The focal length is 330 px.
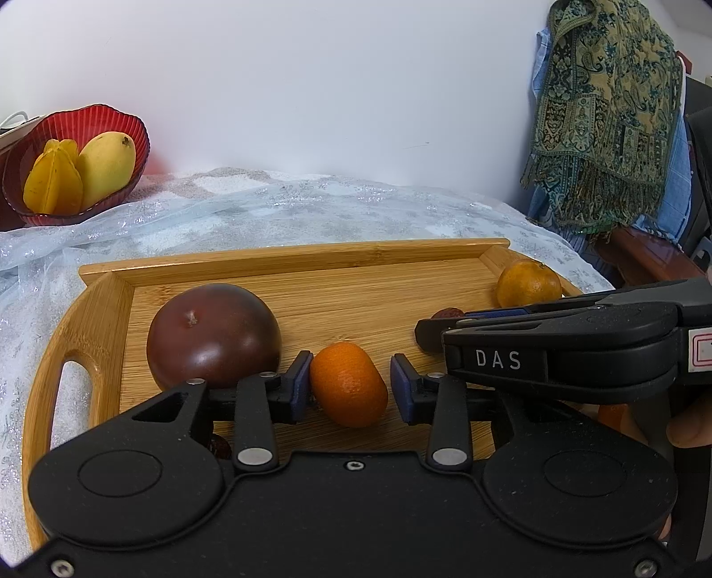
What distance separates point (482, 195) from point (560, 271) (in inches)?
12.19

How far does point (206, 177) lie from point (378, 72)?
12.61 inches

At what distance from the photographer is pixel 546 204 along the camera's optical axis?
57.0 centimetres

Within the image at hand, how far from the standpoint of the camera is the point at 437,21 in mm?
426

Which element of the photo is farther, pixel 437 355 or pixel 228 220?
pixel 228 220

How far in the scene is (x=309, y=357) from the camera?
0.144m

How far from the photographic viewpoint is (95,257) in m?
0.219

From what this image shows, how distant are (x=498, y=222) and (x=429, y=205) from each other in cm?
11.1

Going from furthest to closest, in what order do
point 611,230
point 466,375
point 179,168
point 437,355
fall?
point 611,230 > point 179,168 > point 437,355 > point 466,375

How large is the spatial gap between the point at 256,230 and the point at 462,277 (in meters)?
0.194

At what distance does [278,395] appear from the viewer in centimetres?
10.4

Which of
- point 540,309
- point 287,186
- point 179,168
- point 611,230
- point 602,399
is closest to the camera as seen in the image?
point 602,399

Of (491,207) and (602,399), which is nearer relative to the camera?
(602,399)

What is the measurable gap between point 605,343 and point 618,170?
78.0 centimetres

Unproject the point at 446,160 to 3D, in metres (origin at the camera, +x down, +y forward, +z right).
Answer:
(-0.233, 0.600, 0.180)

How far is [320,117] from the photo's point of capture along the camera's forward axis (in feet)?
1.622

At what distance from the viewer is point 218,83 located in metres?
0.413

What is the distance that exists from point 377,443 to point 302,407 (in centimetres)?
5.5

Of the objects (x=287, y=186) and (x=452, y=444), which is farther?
(x=287, y=186)

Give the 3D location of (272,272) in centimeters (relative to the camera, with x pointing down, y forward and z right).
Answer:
(-0.5, 23.4, -5.8)

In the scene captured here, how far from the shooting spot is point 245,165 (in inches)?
20.06

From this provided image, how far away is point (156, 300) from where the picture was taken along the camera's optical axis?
0.191 m

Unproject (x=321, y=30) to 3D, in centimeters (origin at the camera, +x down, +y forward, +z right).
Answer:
(-38.5, 40.6, -4.9)
